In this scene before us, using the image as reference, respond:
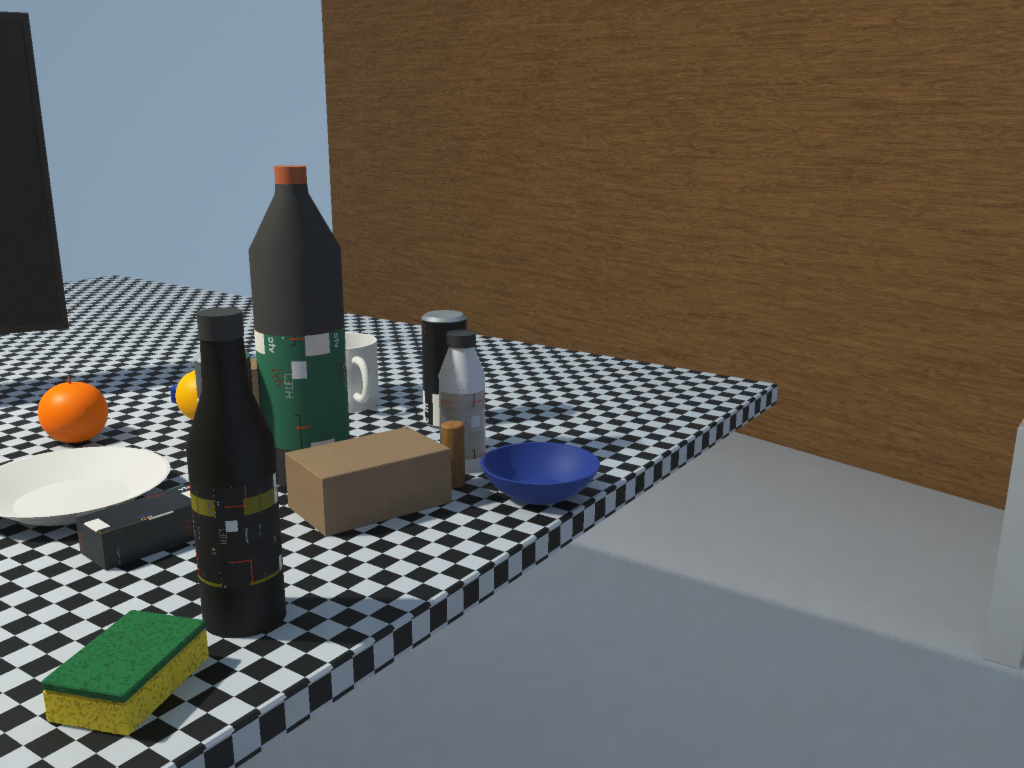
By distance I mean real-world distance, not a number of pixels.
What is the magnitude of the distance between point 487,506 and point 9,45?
30.57 inches

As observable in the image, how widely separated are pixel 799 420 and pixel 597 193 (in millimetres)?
1379

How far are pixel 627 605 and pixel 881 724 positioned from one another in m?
0.72

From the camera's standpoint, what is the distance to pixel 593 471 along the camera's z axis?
2.968 ft

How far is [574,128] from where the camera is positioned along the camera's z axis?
171.77 inches

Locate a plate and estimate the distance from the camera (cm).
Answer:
(76, 483), 95.1 cm

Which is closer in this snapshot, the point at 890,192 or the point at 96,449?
the point at 96,449

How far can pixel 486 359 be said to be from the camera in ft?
4.74

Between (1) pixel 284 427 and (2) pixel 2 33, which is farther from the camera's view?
(2) pixel 2 33

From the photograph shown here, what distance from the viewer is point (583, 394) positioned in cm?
126.7

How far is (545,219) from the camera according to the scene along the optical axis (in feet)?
15.13

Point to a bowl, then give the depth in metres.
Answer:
(539, 469), 0.973 metres

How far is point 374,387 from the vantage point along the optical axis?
1.21m

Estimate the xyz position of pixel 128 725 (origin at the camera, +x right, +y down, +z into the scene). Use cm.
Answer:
(-23.0, 20.4, 57.1)

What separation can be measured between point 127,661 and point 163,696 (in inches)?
1.26

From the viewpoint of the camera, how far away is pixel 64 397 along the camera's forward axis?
104.8cm

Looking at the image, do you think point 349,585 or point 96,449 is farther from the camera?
point 96,449

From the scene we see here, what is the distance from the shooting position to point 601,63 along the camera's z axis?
4174 millimetres

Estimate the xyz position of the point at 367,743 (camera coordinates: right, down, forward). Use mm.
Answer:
(-307, 764, 2026)
